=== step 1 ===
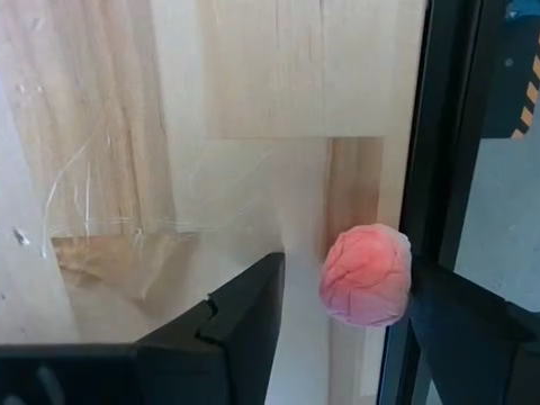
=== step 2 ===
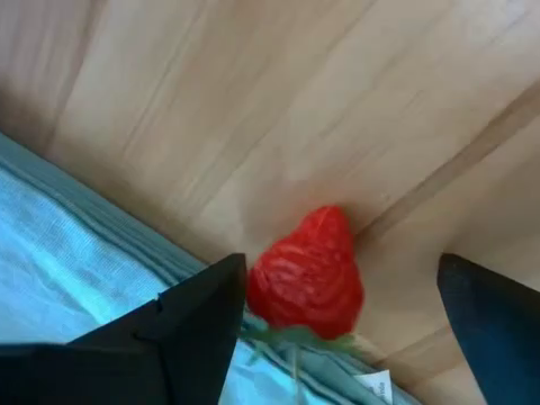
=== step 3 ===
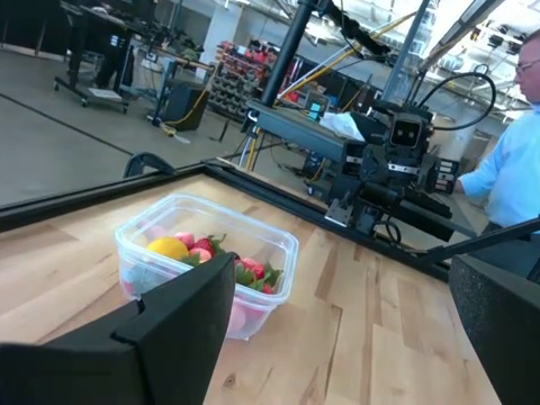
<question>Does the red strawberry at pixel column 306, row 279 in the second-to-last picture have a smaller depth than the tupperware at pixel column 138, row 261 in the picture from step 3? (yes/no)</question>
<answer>Yes</answer>
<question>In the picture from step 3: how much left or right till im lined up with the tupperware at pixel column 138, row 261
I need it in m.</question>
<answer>Left 0.163 m</answer>
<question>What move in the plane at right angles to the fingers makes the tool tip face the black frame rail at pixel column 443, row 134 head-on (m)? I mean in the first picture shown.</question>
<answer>Right 0.027 m; up 0.039 m</answer>
